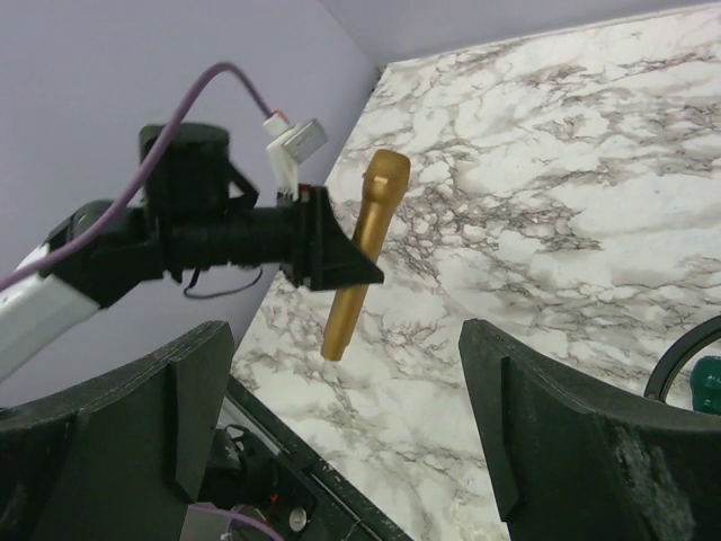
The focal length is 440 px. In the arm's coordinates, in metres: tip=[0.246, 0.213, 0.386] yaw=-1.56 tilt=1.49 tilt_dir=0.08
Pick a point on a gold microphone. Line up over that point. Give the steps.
Gold microphone: pixel (386, 175)
Going straight down, the gripper lands at: (612, 476)
Gap right in the picture ≈ -0.085 m
Gap up in the picture ≈ 0.263 m
Picture right, in the arm's axes = (cos(yaw), sin(yaw)) = (cos(-1.56), sin(-1.56)) = (0.011, -1.000)
Picture up, in the arm's axes = (-sin(yaw), cos(yaw)) = (1.000, 0.011)
Move = gap right × picture right + gap up × picture up = -0.085 × (0.011, -1.000) + 0.263 × (1.000, 0.011) = (0.262, 0.088) m
New position = tip + move = (0.246, 0.213) + (0.262, 0.088) = (0.508, 0.301) m
Length of the move = √(0.262² + 0.088²) = 0.276 m
Lined up to begin with (within 0.02 m)? 0.276 ≥ 0.02, so no
